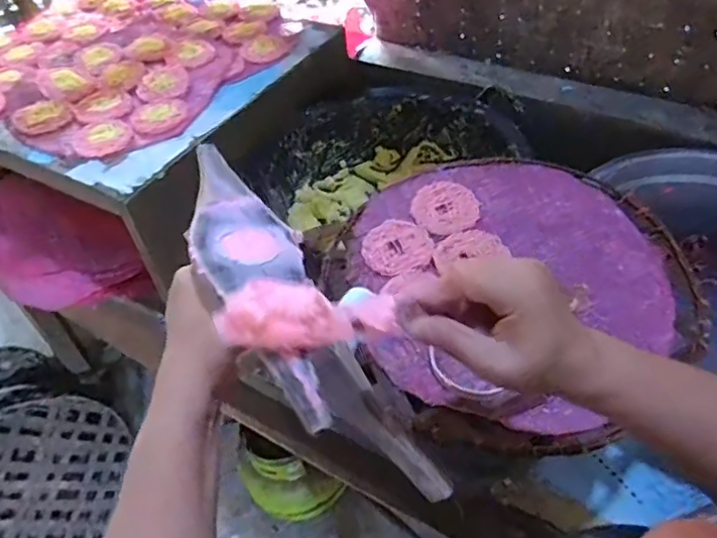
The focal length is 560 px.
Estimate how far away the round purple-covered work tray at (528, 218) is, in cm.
61.7
